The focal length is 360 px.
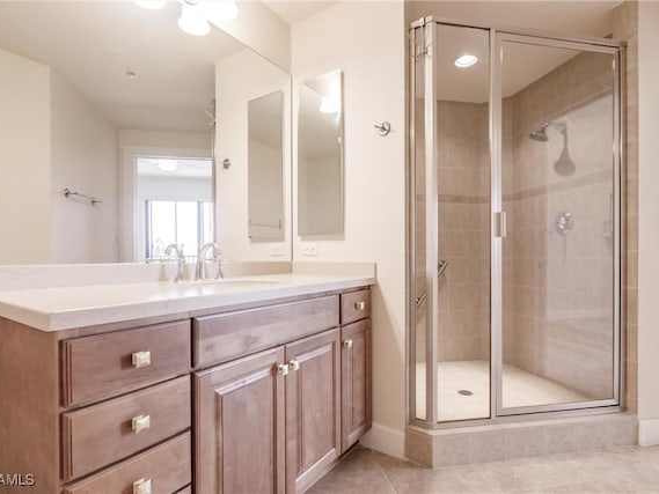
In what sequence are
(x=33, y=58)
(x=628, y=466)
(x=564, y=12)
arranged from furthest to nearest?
(x=564, y=12), (x=628, y=466), (x=33, y=58)

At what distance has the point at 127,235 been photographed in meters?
1.49

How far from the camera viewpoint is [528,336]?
8.03 feet

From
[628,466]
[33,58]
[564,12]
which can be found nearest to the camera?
[33,58]

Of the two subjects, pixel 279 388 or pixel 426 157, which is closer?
pixel 279 388

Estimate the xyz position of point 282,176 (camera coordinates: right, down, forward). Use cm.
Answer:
(-30, -44, 228)

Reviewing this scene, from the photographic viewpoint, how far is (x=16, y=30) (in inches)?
45.1

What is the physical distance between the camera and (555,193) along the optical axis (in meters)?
2.44

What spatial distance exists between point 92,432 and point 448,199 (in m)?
2.31

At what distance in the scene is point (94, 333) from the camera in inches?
31.0

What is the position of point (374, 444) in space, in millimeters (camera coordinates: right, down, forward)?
(232, 1020, 1871)

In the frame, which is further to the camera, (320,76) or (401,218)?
(320,76)

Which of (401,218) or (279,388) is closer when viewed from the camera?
(279,388)

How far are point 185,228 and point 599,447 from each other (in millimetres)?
2362

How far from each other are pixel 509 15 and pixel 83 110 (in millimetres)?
2292

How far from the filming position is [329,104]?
6.88 feet

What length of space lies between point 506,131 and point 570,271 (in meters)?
1.03

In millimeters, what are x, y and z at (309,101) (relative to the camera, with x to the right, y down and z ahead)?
(-120, -884, 2196)

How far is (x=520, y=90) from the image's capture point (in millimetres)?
2272

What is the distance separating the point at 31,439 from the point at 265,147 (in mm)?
1754

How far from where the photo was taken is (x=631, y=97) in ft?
6.50

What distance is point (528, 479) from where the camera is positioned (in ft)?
5.31

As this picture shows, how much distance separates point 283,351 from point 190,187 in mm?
941
